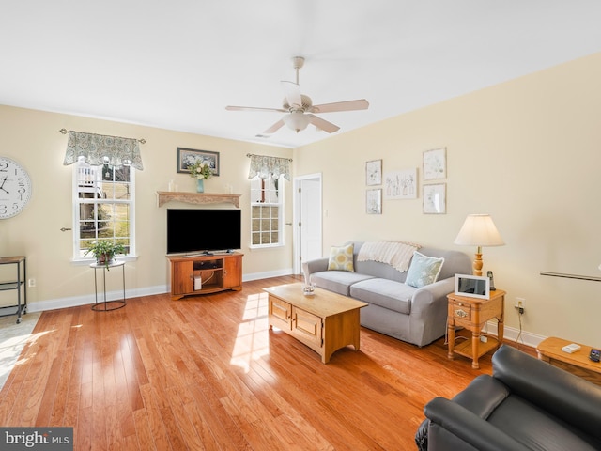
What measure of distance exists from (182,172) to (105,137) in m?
1.16

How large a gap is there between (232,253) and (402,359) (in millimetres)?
3334

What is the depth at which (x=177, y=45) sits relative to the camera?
8.38 feet

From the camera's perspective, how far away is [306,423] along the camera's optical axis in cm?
196

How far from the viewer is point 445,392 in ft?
7.56

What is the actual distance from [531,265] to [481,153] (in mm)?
1288

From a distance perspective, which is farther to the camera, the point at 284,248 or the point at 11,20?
the point at 284,248

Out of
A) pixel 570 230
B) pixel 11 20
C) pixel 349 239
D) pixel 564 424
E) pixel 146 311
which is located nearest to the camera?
pixel 564 424

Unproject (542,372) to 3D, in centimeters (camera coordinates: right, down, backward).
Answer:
(120, 73, -151)

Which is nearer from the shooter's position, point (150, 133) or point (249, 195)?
point (150, 133)

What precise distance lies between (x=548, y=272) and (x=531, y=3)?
229 cm

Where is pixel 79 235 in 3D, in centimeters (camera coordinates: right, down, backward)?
(-317, 14, -437)

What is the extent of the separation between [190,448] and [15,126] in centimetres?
451

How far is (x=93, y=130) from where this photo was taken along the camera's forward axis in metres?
4.38

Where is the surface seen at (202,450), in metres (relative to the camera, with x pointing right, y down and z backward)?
(-0.56, 1.29, -1.74)

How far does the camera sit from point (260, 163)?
5848mm

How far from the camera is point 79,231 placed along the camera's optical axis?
4.36 m

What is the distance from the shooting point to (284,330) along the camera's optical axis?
326 cm

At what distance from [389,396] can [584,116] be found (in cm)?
293

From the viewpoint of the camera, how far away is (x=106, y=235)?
459 cm

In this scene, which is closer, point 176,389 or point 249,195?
point 176,389

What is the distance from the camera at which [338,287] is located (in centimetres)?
391

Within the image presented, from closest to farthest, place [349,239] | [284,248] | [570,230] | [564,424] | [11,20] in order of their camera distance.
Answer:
1. [564,424]
2. [11,20]
3. [570,230]
4. [349,239]
5. [284,248]
